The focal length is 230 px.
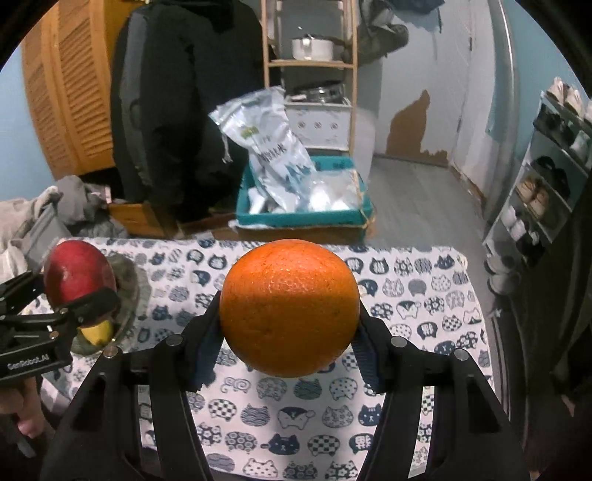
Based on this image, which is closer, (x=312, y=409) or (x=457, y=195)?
(x=312, y=409)

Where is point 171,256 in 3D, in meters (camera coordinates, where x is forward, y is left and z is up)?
(0.435, 0.238, -0.036)

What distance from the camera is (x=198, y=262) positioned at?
16.55 inches

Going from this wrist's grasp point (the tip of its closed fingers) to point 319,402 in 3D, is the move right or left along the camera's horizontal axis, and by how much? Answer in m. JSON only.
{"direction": "right", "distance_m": 0.046}

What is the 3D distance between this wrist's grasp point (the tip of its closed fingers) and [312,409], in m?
0.235

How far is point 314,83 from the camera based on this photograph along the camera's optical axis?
749mm

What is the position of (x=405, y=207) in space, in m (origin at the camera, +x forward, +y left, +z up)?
(1.116, -0.648, 0.173)

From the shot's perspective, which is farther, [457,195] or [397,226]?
[457,195]

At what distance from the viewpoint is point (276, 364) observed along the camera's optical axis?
75mm

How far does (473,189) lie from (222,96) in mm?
1672

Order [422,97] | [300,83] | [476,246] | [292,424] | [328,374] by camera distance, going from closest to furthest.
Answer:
1. [292,424]
2. [328,374]
3. [300,83]
4. [476,246]
5. [422,97]

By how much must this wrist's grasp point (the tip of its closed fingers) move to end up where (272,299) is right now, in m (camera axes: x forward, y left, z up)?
(-0.054, 0.006, 0.016)

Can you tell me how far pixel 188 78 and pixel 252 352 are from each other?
0.661m

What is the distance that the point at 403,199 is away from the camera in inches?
45.84

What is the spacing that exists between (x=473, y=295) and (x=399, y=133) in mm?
1440

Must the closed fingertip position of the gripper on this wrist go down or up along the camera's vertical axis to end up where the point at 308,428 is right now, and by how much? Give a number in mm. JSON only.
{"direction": "down", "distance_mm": 215}

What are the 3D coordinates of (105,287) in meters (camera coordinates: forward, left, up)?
(0.124, 0.131, -0.035)

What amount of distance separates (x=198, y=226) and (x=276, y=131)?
498 mm

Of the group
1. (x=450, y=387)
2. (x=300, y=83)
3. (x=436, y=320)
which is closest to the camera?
(x=450, y=387)

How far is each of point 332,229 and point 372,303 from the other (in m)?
0.259

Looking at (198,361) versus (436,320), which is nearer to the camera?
(198,361)

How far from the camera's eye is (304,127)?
692 mm

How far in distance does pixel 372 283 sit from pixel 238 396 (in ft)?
0.960

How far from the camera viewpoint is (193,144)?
60.8 centimetres

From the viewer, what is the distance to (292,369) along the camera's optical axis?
7.6 centimetres

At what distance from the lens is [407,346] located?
6.5 cm

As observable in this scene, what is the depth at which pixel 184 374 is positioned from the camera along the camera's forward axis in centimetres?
5.7
